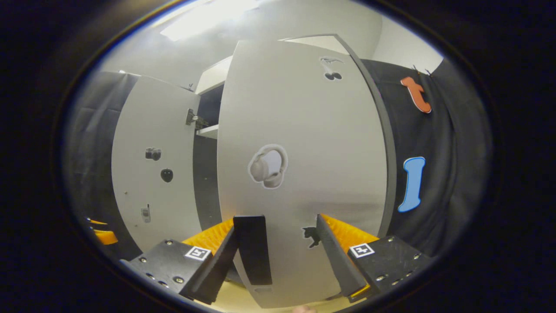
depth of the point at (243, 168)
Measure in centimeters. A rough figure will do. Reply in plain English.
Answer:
In camera coordinates, the point at (243, 168) has a depth of 18 centimeters.
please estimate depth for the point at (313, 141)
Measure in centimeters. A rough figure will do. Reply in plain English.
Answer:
From the lens, the point at (313, 141) is about 18 centimeters away.
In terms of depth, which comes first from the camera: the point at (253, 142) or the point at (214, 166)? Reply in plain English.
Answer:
Comparing the point at (253, 142) and the point at (214, 166), the smaller distance from the camera belongs to the point at (253, 142).
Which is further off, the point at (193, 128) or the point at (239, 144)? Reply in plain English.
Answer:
Ranking the point at (193, 128) and the point at (239, 144) by depth, the farther comes out as the point at (193, 128).
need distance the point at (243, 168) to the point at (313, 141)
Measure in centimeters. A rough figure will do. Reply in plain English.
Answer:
Straight-line distance, the point at (243, 168) to the point at (313, 141): 10 centimeters.
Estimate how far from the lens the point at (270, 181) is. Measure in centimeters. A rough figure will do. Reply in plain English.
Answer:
The point at (270, 181) lies at roughly 18 centimeters from the camera.
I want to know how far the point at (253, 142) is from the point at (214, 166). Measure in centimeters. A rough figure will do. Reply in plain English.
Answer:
A straight line from the point at (253, 142) to the point at (214, 166) would be 31 centimeters long.
